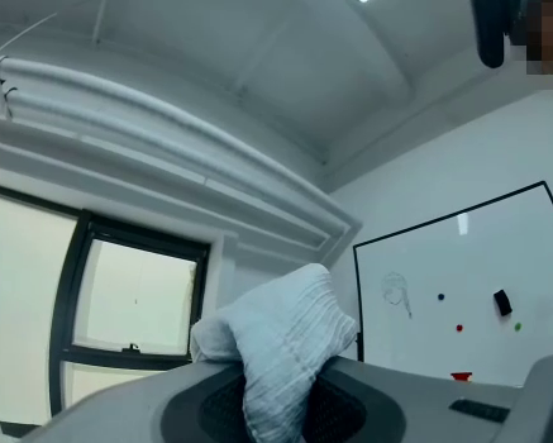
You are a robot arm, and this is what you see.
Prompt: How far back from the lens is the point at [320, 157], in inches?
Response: About 93.1 inches from the camera.

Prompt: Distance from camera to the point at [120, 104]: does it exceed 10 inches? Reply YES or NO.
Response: YES

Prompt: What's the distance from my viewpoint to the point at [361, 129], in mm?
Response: The point at [361, 129] sits about 2033 millimeters away.

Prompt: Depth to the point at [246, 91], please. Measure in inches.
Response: Looks like 72.0 inches.

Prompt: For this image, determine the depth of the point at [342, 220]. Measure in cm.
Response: It's 154.7 centimeters away.

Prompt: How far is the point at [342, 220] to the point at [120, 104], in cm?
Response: About 158.8 centimeters, straight-line.

